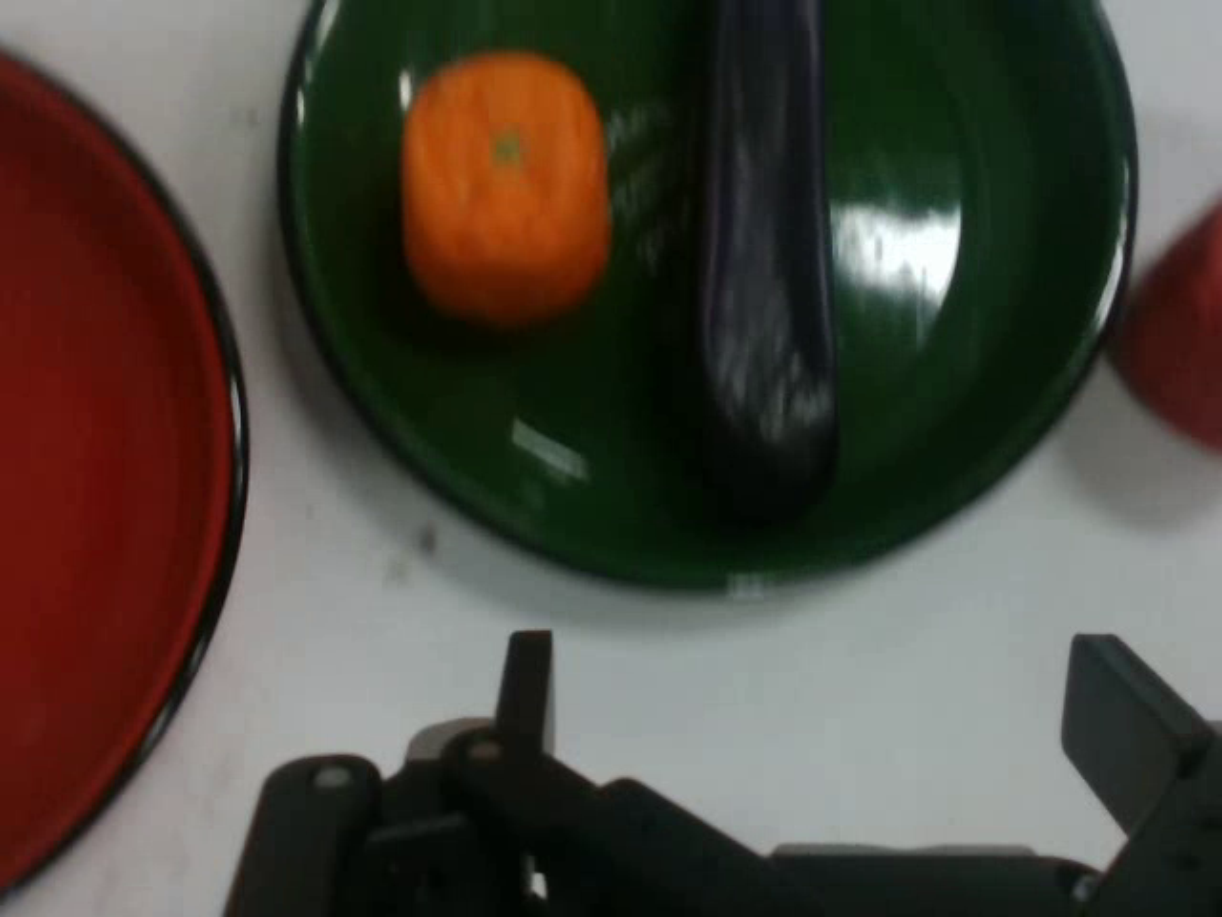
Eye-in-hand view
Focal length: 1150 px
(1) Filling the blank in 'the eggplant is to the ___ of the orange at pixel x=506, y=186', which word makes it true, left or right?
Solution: right
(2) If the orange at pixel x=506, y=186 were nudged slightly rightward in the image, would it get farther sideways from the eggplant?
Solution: no
